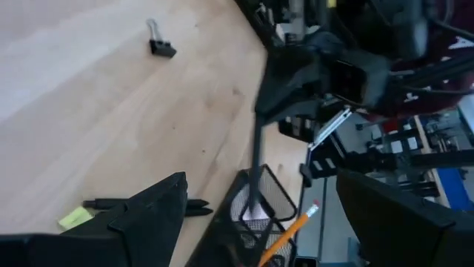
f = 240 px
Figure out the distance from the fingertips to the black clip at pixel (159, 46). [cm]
27
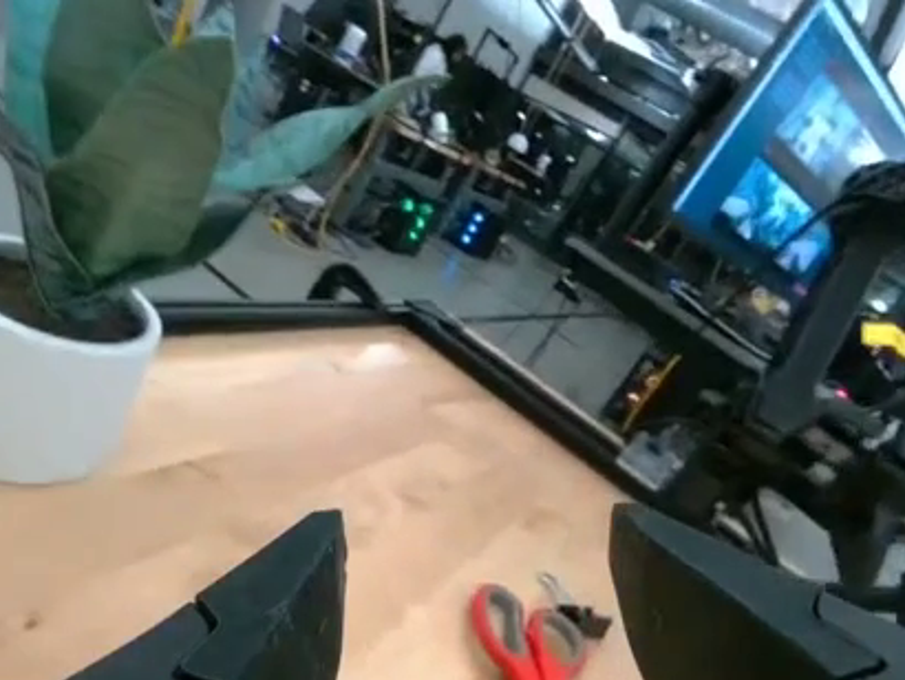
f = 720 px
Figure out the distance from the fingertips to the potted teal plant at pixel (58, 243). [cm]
23
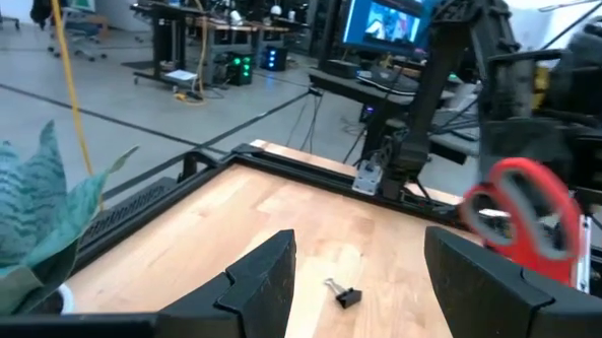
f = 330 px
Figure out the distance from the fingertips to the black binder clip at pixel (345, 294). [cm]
37
